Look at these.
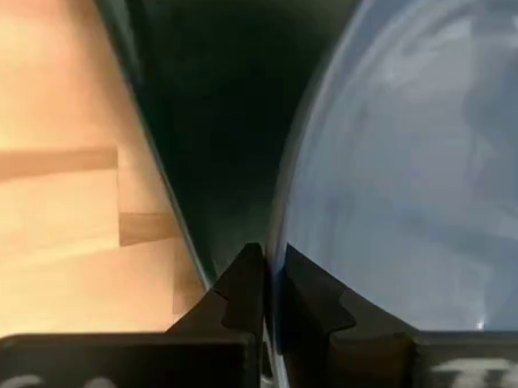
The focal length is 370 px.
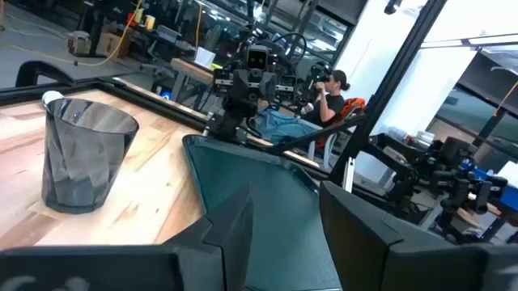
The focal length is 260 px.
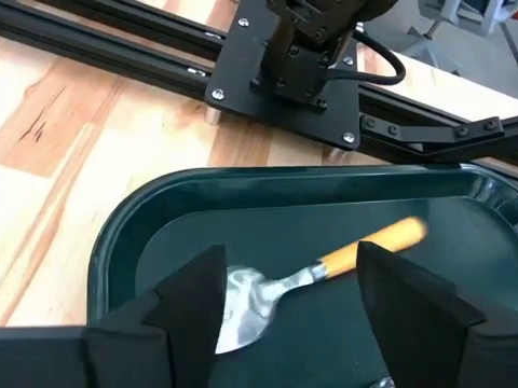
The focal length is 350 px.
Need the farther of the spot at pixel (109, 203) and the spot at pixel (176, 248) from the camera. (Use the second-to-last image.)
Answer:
spot at pixel (109, 203)
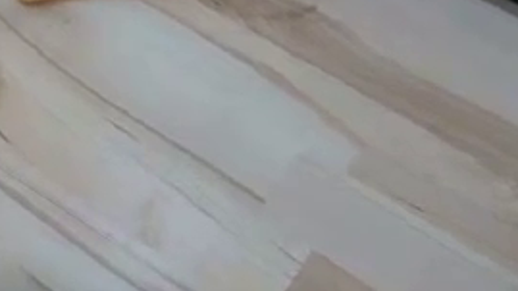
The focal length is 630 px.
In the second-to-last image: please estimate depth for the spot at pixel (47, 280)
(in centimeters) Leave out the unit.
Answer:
18.4
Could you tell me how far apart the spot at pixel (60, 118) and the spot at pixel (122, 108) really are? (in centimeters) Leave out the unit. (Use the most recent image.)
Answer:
3.3
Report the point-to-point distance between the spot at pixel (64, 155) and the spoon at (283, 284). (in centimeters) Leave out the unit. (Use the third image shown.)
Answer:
16.5
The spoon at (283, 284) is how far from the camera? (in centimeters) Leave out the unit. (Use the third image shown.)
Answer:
21.5
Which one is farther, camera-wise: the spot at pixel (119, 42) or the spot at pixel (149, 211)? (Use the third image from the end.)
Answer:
spot at pixel (119, 42)
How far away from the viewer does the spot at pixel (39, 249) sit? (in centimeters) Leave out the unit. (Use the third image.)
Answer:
19.2
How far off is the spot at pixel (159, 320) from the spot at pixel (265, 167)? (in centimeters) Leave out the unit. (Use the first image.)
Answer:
9.7
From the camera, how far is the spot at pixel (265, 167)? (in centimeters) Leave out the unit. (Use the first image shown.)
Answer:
19.9
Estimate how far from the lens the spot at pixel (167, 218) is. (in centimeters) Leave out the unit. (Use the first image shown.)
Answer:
17.0
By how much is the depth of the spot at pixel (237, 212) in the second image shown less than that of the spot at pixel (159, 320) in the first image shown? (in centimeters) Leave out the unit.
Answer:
10.7
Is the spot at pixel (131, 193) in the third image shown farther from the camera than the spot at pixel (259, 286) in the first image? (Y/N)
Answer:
Y.
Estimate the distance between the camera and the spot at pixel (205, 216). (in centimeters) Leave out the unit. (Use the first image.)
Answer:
18.3
